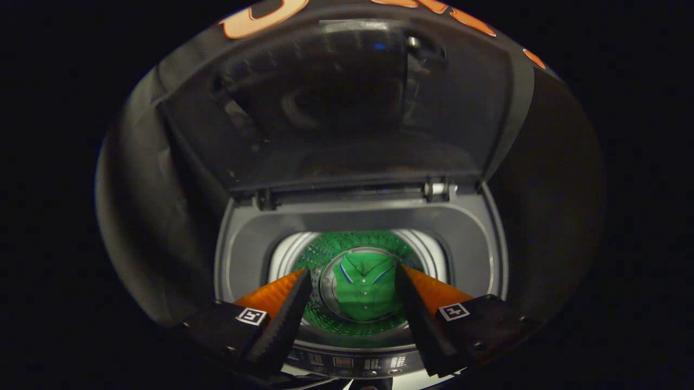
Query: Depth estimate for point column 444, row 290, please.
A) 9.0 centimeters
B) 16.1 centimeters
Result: A) 9.0 centimeters
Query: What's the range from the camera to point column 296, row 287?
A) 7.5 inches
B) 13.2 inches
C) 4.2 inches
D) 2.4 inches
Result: C) 4.2 inches
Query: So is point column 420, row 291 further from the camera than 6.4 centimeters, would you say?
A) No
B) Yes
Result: B) Yes
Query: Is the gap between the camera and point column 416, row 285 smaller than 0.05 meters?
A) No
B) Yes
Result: A) No
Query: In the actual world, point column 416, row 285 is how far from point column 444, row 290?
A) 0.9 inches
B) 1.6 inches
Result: A) 0.9 inches
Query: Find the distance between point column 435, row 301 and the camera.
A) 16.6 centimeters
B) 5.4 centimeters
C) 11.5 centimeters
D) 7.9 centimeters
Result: D) 7.9 centimeters
